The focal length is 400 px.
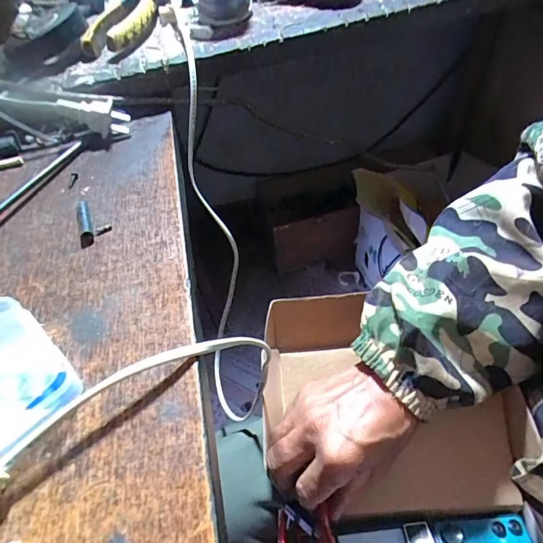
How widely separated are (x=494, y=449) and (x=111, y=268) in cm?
34.5

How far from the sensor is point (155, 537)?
15.3 centimetres

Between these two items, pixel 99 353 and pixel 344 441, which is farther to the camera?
pixel 344 441

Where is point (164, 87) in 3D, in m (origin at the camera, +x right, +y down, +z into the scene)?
(-0.097, -0.166, 0.361)

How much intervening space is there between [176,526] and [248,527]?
0.806 ft

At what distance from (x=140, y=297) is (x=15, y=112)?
9.08 inches

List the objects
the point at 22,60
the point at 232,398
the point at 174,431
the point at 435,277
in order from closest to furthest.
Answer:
the point at 174,431 < the point at 435,277 < the point at 22,60 < the point at 232,398

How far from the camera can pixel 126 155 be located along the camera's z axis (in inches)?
12.52

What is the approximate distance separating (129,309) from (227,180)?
1.133m

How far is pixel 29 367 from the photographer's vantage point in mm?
200

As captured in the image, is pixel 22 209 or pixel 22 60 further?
pixel 22 60

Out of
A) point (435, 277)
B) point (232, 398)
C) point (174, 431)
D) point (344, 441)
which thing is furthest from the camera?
point (232, 398)

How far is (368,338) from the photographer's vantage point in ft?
1.084

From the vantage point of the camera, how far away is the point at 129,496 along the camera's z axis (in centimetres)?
16.3

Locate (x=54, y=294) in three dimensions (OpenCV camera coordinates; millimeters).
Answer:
(-127, 13, 233)

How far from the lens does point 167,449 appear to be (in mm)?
173

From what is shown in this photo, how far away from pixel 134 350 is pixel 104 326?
2.5 centimetres

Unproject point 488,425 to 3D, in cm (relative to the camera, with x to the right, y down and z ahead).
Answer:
(18.9, 13.4, 34.8)

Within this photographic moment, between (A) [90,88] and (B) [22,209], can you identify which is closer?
(B) [22,209]

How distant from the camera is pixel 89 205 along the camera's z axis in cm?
28.2

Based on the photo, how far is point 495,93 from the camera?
924mm

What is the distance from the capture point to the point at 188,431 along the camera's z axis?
17.7 centimetres

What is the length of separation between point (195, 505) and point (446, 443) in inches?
10.62
